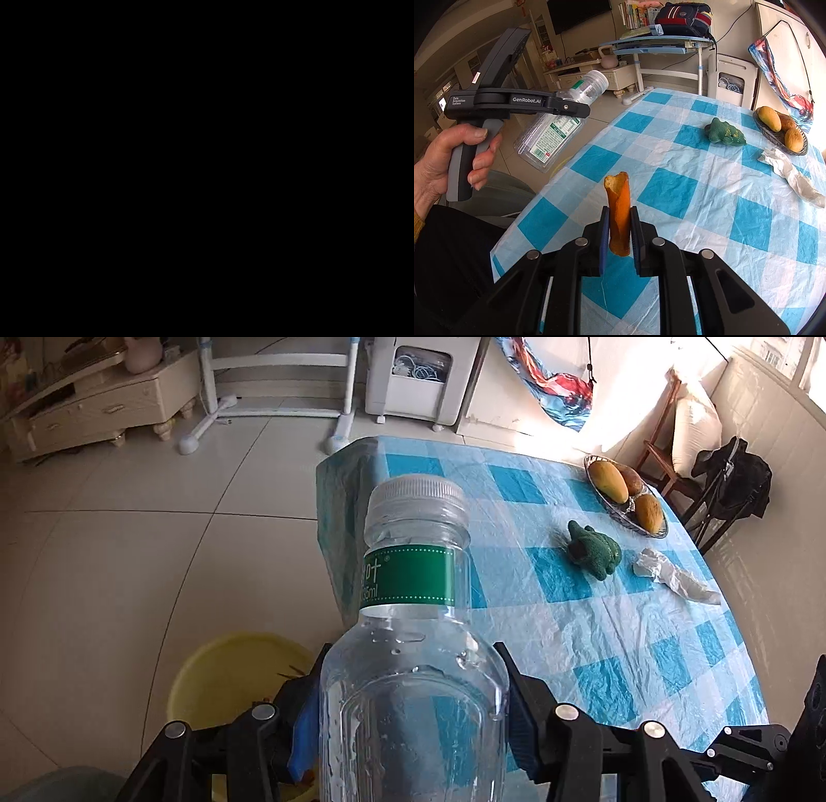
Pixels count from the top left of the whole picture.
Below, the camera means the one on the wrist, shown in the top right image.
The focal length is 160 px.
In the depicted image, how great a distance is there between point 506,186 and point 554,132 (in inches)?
18.70

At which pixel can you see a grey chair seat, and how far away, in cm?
[498, 191], 42.7 cm

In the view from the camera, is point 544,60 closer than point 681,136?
No

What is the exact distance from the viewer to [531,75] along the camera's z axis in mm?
3219

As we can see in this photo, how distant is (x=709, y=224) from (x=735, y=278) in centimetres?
10.2

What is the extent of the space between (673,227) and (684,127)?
0.575 ft

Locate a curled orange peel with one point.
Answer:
(618, 195)

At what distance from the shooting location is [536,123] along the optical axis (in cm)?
14.8

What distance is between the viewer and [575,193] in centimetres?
19.4

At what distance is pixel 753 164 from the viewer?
6.61 inches

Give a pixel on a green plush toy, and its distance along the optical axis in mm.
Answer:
(725, 132), 187 mm

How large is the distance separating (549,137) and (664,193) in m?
0.143

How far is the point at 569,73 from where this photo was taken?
5.419 ft

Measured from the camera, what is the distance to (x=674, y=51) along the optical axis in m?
0.687

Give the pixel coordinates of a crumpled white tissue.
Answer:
(792,175)

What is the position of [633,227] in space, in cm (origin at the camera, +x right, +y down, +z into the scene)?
(0.8, 3.2, 8.8)

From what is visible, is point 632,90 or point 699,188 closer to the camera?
point 699,188

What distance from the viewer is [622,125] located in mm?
277

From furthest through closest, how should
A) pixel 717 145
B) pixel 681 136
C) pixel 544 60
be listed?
pixel 544 60 → pixel 681 136 → pixel 717 145

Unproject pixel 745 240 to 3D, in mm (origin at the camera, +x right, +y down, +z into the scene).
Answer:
(128, 68, 112)

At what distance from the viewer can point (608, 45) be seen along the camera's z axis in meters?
1.068

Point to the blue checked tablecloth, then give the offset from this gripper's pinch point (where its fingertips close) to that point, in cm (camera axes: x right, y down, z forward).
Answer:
(671,191), offset (5.7, -1.7, 4.3)
